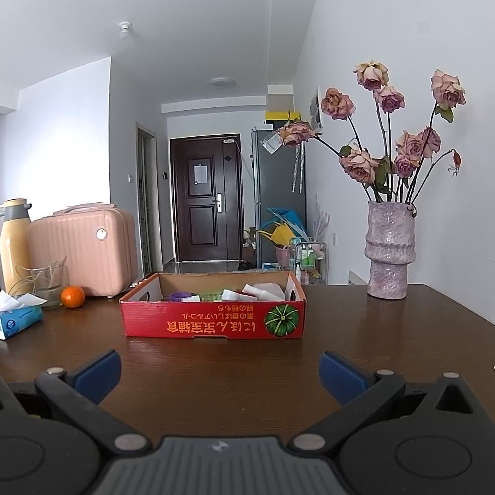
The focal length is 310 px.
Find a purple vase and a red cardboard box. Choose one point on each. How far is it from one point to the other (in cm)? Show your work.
Purple vase: at (389, 237), depth ≈ 64.3 cm
Red cardboard box: at (148, 317), depth ≈ 53.1 cm
Difference in the image plane ≈ 55.4 cm
Depth difference = 64.3 - 53.1 = 11.2 cm
Distance = √(difference in the image plane² + depth difference²) = √(55.4² + 11.2²) = 56.5 cm
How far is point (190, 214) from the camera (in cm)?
502.7
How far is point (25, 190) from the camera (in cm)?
290.8
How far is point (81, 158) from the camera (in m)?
2.77
